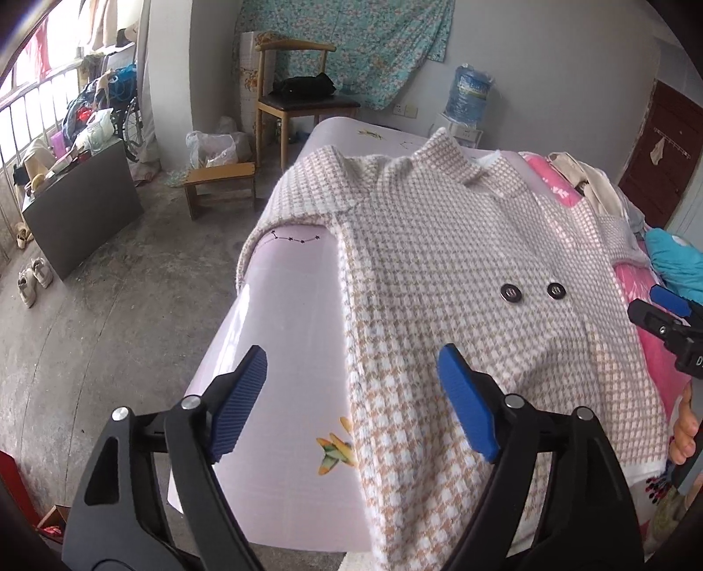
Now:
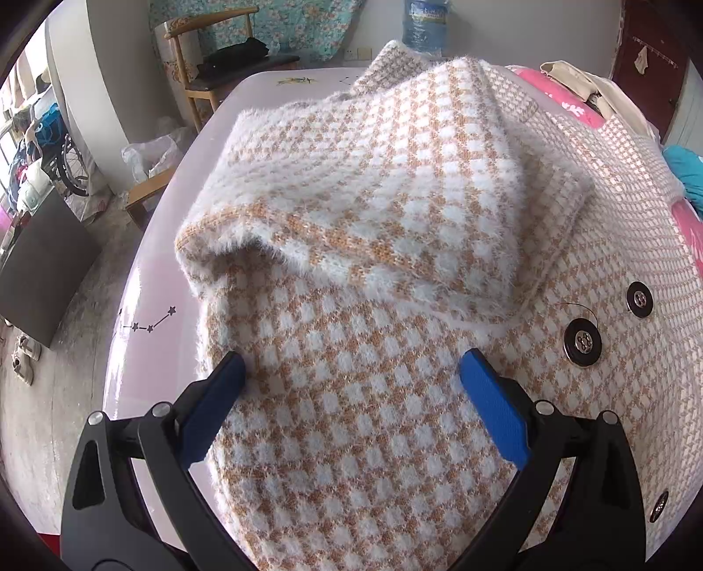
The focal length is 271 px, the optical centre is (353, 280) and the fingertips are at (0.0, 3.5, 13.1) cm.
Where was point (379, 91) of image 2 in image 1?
[429, 163]
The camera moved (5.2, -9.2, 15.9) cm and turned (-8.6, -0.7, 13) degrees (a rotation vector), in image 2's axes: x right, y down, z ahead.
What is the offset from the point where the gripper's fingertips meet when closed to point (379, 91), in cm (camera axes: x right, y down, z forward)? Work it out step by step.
In image 1: (429, 163)
Lens distortion: too large to triangulate
Estimated depth ~ 23.8 cm
Right of the camera ~ 2.8 cm
Down from the camera ~ -20.4 cm
Offset = (right, down, depth) - fingertips = (2.8, -20.4, 23.8) - (0.0, 3.5, 13.1) = (2.8, -23.9, 10.7) cm
Between the fingers? no
